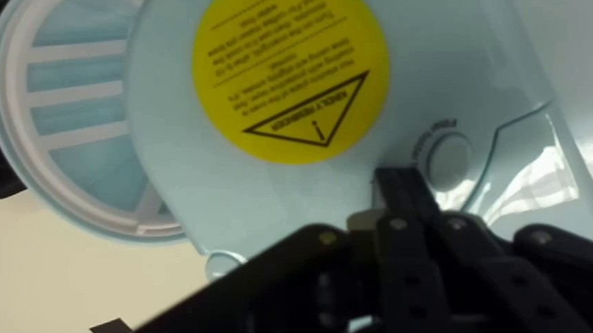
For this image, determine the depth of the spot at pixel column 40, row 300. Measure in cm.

49.9 centimetres

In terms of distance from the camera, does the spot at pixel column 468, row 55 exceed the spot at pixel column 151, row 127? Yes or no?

No

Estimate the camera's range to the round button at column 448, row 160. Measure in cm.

16.8 centimetres

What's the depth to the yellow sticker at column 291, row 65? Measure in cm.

16.5 centimetres

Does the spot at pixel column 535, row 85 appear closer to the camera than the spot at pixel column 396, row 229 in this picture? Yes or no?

No

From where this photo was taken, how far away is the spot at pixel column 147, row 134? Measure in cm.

18.3 centimetres

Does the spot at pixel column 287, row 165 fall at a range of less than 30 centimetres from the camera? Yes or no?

Yes

